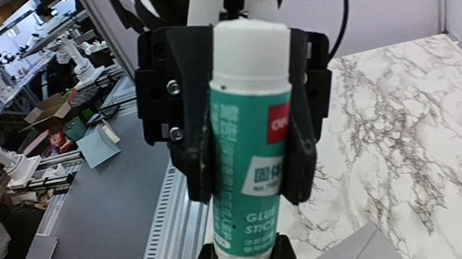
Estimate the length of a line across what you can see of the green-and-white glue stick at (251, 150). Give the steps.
Real size ≈ 1.7 cm
Edge pixels: (215, 151), (284, 150)
Apparent size = √((284 − 215)² + (151 − 150)²) = 69 px
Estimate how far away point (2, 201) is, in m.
1.811
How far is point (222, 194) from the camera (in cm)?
6.9
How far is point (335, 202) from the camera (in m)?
0.437
